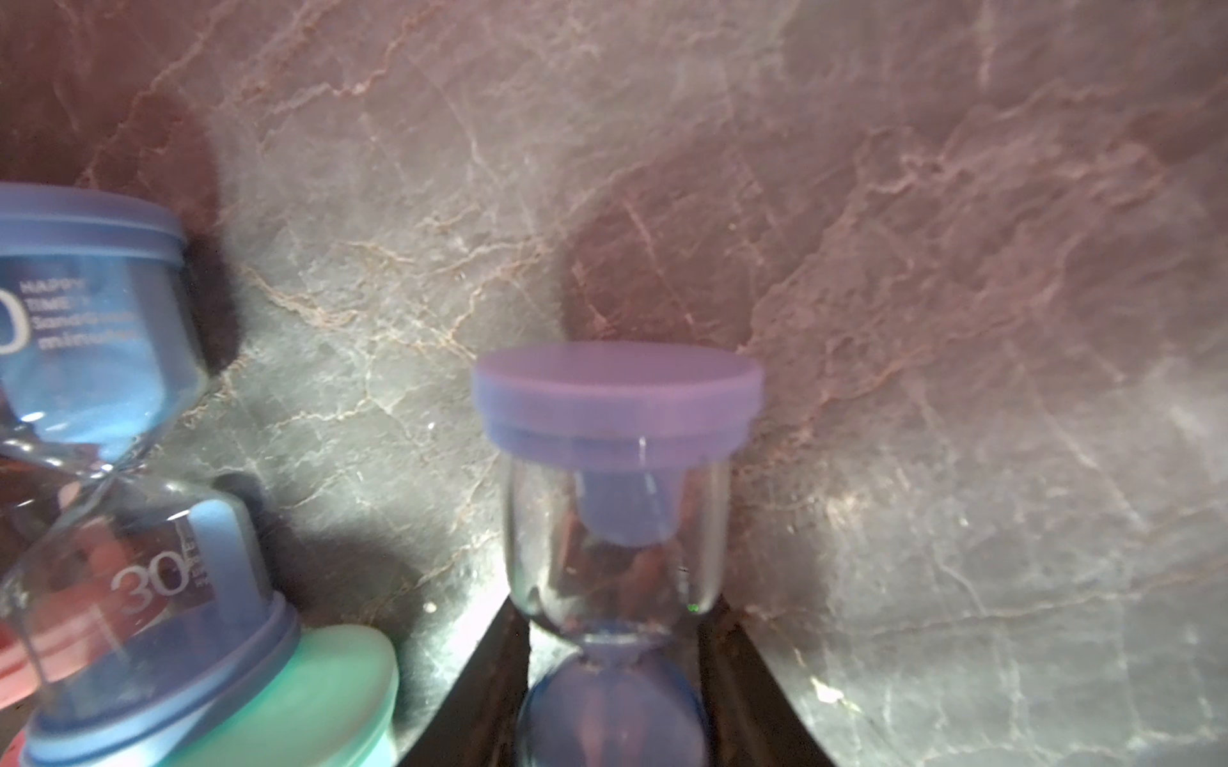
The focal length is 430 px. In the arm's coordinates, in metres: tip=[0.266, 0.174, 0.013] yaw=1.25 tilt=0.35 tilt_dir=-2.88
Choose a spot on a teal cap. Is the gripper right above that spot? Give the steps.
Teal cap: at (320, 691)
Going straight down, the gripper lands at: (614, 605)
Error right in the picture ≈ -0.061 m
Error up in the picture ≈ -0.013 m
Picture right, in the arm's axes = (cos(yaw), sin(yaw)) = (cos(1.25), sin(1.25)) = (0.315, 0.949)
Picture up, in the arm's axes = (-sin(yaw), cos(yaw)) = (-0.949, 0.315)
Move = error right × picture right + error up × picture up = -0.061 × (0.315, 0.949) + (-0.013) × (-0.949, 0.315) = (-0.007, -0.062) m
New position = tip + move = (0.266, 0.174) + (-0.007, -0.062) = (0.259, 0.112) m
Length of the move = √((-0.007)² + (-0.062)²) = 0.062 m
Lined up (within 0.02 m)? 0.062 ≥ 0.02, so no
